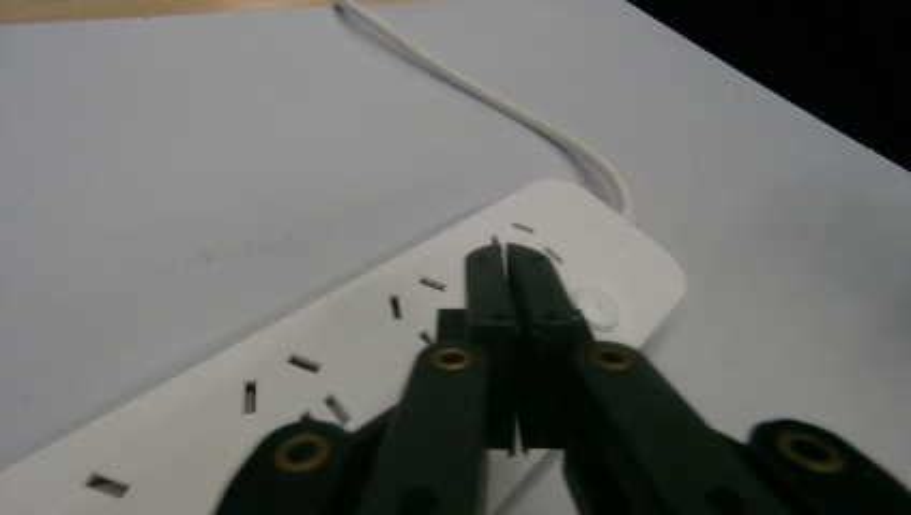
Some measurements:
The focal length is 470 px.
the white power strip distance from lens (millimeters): 115
